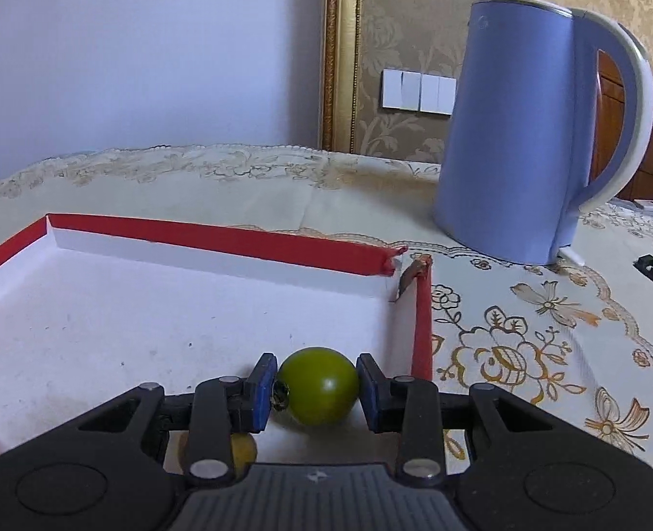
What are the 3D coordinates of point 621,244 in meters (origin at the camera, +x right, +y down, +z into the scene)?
(0.375, -0.030, 0.346)

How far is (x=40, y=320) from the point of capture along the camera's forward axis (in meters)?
0.189

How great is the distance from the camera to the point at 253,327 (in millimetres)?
202

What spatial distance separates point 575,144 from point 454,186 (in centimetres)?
12.0

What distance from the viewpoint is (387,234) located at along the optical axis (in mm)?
319

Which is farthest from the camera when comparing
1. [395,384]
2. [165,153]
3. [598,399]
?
[165,153]

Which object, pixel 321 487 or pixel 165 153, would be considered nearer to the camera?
pixel 321 487

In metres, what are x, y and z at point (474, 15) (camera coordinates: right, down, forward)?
(0.133, -0.222, 0.246)

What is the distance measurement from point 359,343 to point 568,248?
0.226 m

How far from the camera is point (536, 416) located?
0.228 ft

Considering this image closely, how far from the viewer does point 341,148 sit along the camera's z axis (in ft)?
2.583

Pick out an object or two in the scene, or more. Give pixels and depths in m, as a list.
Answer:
- yellowish fruit (242, 449): 0.105 m
- round green fruit (318, 392): 0.120 m
- blue kettle (534, 131): 0.238 m
- red box (222, 241): 0.236 m

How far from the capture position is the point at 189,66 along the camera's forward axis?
75.2 cm

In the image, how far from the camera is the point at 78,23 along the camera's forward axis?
63.8 centimetres

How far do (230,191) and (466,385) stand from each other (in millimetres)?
318

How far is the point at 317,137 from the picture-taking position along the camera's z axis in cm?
83.8

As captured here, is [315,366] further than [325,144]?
No

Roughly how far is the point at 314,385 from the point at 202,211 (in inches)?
10.71
